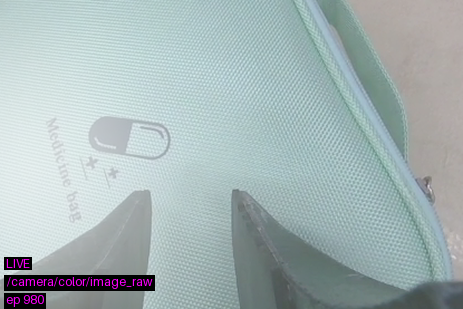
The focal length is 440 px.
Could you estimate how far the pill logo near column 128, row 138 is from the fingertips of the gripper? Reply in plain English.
The pill logo near column 128, row 138 is located 6.0 centimeters from the end effector's fingertips.
